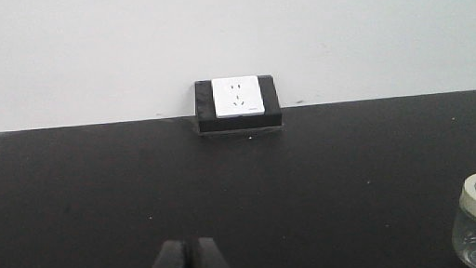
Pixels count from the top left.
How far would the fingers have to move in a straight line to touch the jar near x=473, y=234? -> Measured at the fingertips, my distance to the jar near x=473, y=234 is 0.406 metres.
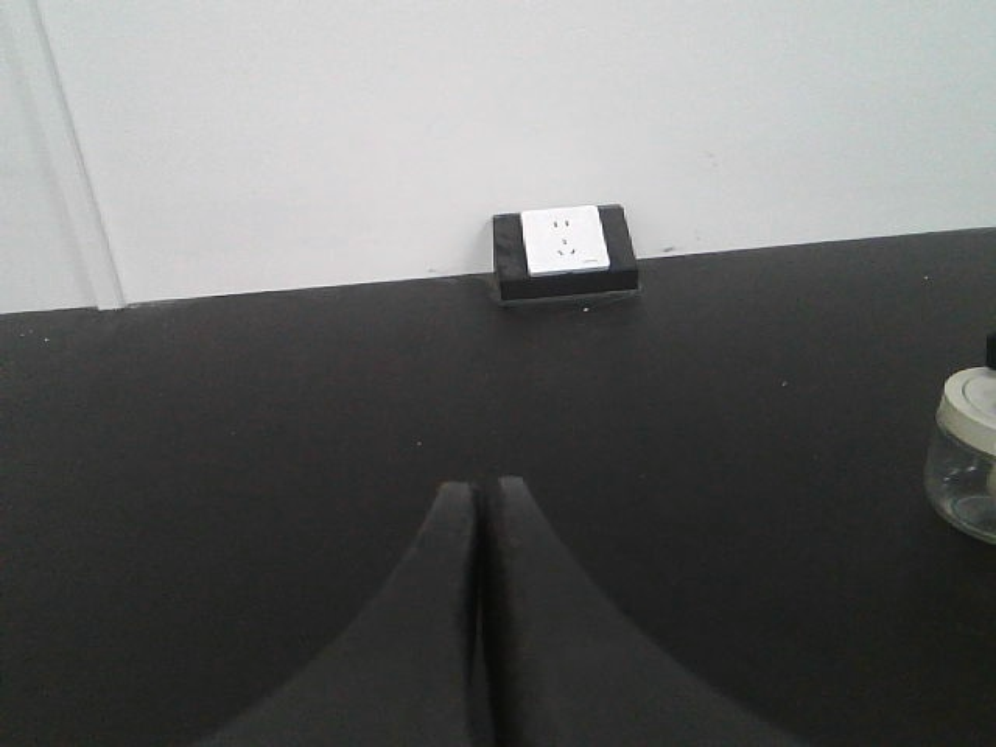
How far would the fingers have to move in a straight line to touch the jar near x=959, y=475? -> Measured at the fingertips, my distance to the jar near x=959, y=475 is 0.406 metres.
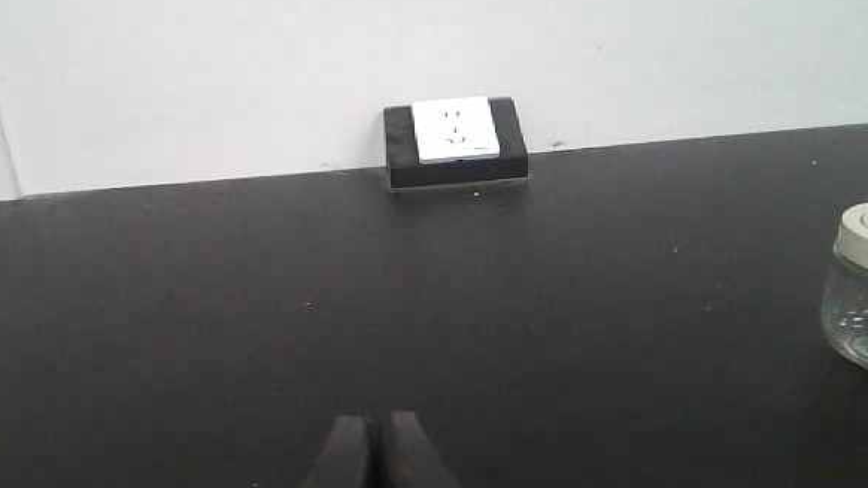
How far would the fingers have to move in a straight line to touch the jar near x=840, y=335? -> Measured at the fingertips, my distance to the jar near x=840, y=335 is 0.400 metres.
